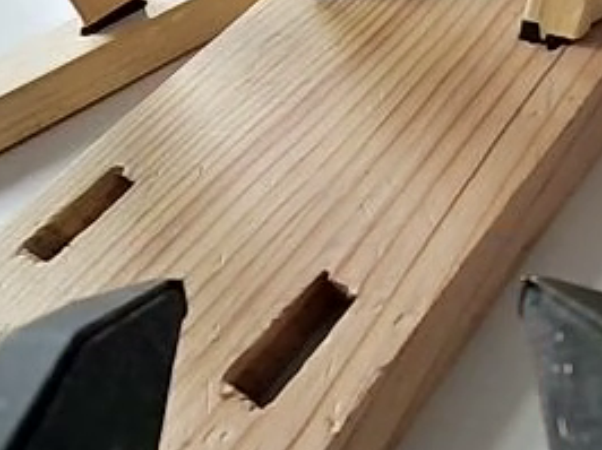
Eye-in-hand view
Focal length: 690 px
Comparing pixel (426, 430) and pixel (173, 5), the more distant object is pixel (173, 5).
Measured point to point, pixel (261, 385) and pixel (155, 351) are 71mm apart.
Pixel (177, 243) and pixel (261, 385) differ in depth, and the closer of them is pixel (261, 385).
